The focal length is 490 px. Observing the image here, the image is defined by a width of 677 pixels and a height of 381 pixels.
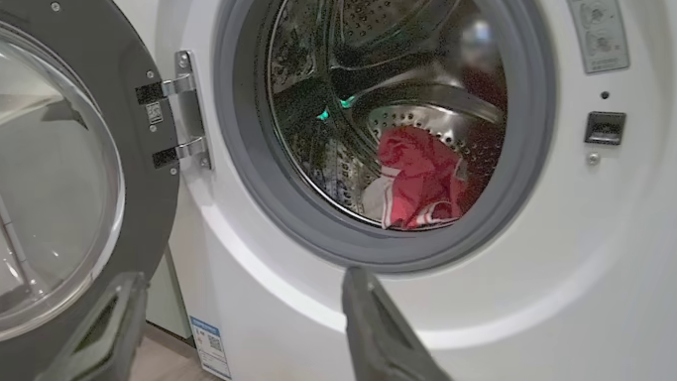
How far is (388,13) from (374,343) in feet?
2.287

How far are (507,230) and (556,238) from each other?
0.117 feet

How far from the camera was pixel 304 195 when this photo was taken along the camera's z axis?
592mm

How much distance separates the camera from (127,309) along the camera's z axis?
84mm

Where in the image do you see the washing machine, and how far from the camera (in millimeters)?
(646, 245), 370 millimeters

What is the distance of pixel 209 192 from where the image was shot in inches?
23.48

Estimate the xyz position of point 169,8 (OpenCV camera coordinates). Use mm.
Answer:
(-178, -195, 494)

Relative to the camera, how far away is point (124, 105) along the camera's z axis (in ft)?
1.547

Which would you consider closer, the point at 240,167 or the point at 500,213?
the point at 500,213

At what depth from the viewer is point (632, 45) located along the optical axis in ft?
1.113

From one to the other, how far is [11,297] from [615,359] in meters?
0.535

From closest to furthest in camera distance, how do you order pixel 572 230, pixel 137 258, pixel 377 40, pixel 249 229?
pixel 572 230 < pixel 137 258 < pixel 249 229 < pixel 377 40

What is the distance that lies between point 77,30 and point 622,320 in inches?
20.30

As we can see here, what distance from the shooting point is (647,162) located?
35.9 centimetres

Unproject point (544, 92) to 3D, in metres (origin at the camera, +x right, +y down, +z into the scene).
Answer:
(0.142, -0.068, 0.374)

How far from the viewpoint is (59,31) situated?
0.404 metres

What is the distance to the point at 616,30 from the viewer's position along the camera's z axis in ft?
1.115

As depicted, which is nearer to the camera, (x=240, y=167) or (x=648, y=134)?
(x=648, y=134)
